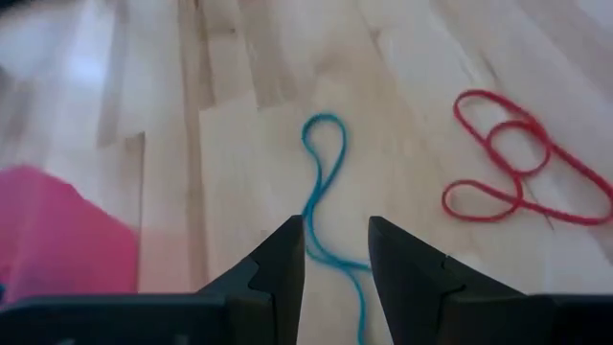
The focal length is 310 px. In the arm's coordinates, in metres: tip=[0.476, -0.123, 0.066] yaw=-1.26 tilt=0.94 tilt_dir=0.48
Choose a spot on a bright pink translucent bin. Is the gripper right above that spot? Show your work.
Bright pink translucent bin: at (69, 248)
Going straight down, the gripper lands at: (353, 267)
Error right in the image ~ -0.122 m
Error up in the image ~ 0.003 m
Image right, in the arm's axes = (cos(yaw), sin(yaw)) = (cos(-1.26), sin(-1.26)) = (0.306, -0.952)
Image up, in the arm's axes = (-sin(yaw), cos(yaw)) = (0.952, 0.306)
Move = error right * image right + error up * image up = -0.122 * (0.306, -0.952) + 0.003 * (0.952, 0.306) = (-0.034, 0.117) m
New position = tip + move = (0.476, -0.123) + (-0.034, 0.117) = (0.442, -0.006) m
Length of the move = sqrt((-0.034)**2 + 0.117**2) = 0.122 m
Lined up (within 0.02 m)? 0.122 >= 0.02, so no
